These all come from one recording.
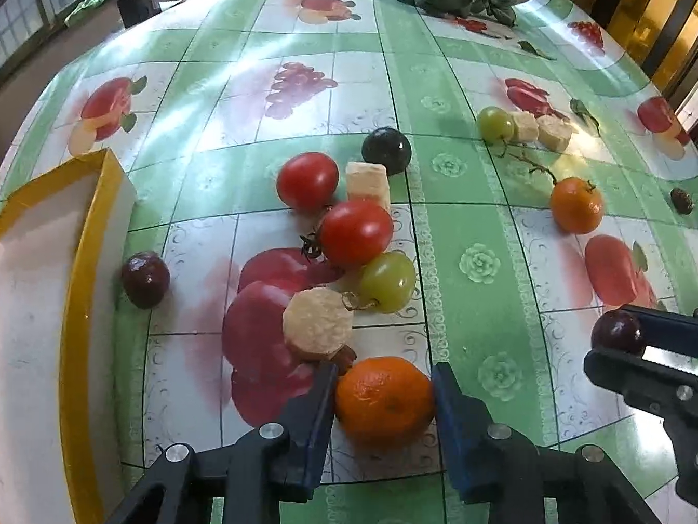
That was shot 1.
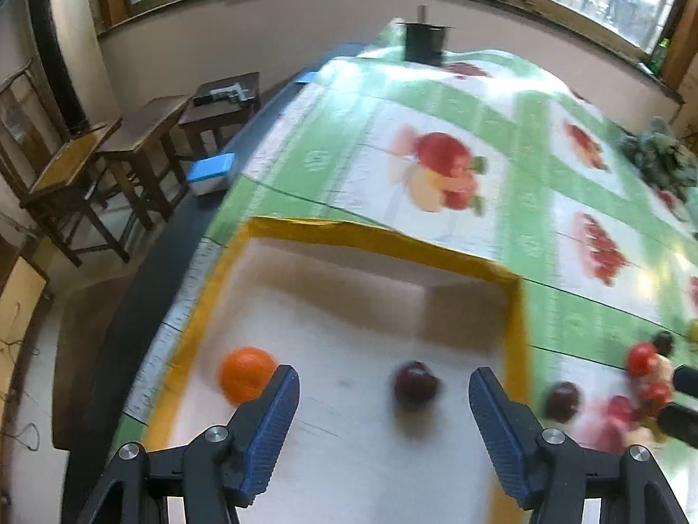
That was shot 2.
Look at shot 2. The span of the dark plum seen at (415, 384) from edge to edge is 26 mm.
